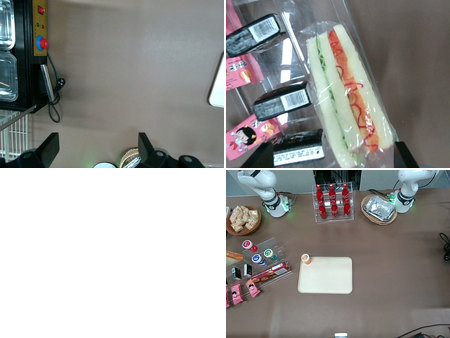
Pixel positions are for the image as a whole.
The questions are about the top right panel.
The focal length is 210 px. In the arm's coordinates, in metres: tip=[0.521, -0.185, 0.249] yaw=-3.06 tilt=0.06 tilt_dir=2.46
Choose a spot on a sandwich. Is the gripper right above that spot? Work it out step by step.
Sandwich: pixel (349, 104)
Where the gripper would land: (335, 136)
Error right in the image ≈ 0.013 m
Error up in the image ≈ 0.021 m
Image right, in the arm's axes = (cos(yaw), sin(yaw)) = (cos(-3.06), sin(-3.06)) = (-0.997, -0.082)
Image up, in the arm's axes = (-sin(yaw), cos(yaw)) = (0.082, -0.997)
Move = error right × image right + error up × image up = 0.013 × (-0.997, -0.082) + 0.021 × (0.082, -0.997) = (-0.011, -0.022) m
Target = tip + move = (0.521, -0.185) + (-0.011, -0.022) = (0.510, -0.207) m
Distance to move = √((-0.011)² + (-0.022)²) = 0.025 m
Lined up (within 0.02 m)? 0.025 ≥ 0.02, so no
